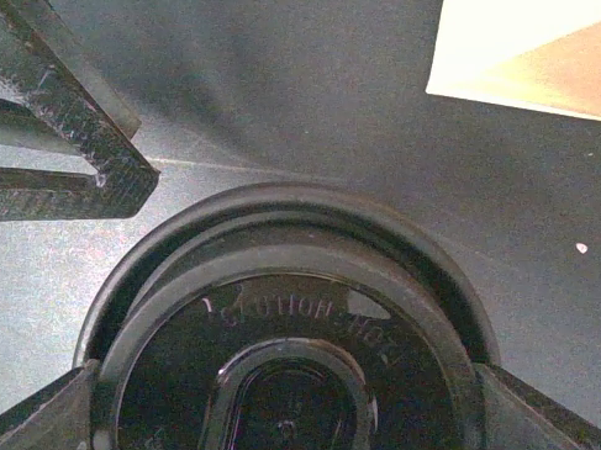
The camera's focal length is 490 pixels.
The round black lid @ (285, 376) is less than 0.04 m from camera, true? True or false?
false
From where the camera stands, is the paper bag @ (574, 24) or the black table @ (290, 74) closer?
the paper bag
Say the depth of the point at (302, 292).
~0.081 m
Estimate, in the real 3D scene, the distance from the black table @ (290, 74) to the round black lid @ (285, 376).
~0.138 m
